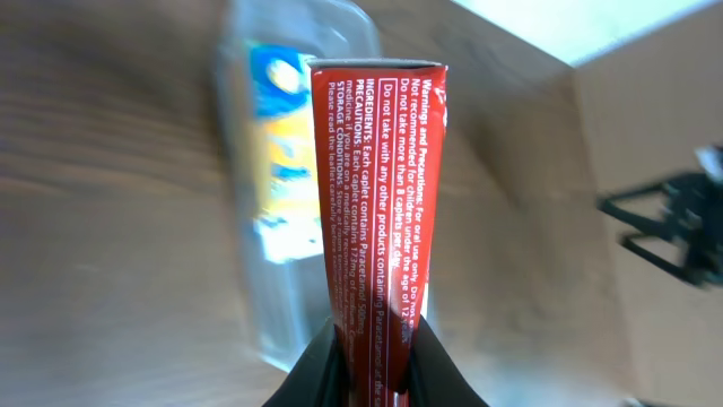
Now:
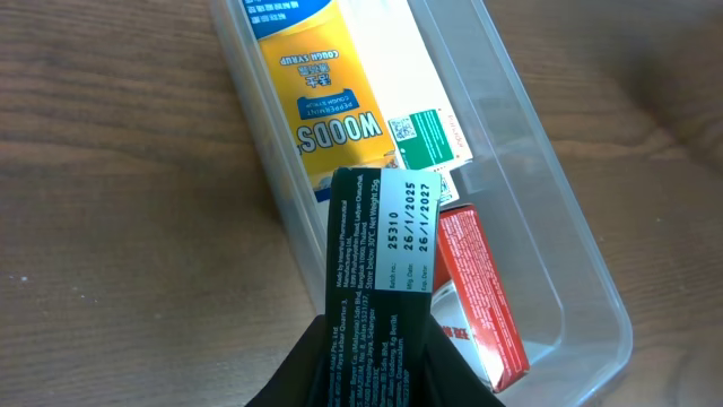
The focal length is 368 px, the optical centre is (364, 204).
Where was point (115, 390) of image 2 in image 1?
[156, 345]
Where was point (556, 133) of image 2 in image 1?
hidden
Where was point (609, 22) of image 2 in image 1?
[467, 101]
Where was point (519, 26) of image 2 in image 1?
hidden
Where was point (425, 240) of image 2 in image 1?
moved
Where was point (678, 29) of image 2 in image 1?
[505, 110]
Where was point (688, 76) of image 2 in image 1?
[508, 142]
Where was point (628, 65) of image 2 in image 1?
[475, 132]
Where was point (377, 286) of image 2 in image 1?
moved
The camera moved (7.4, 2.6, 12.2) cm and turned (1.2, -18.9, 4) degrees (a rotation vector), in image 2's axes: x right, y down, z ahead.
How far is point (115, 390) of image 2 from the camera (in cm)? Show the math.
Match in image 1: (156, 345)
Lens distortion: small
With the camera's turn undone = (156, 345) rotated by (-1.2, 18.9, -4) degrees = (303, 346)
Shift in x = 303 - 115 = 188 px
Pixels from centre = 303 - 364 = -61 px
Depth = (focal length * move right - pixels from centre * move ahead) / shift = (368 * 7.4 - (-61) * 12.2) / 188 = (2723.2 - (-744.2)) / 188 = 3467.4 / 188 = 18.4 cm
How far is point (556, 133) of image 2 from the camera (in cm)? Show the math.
Match in image 1: hidden, so can't triangulate
Estimated depth: about 33.0 cm
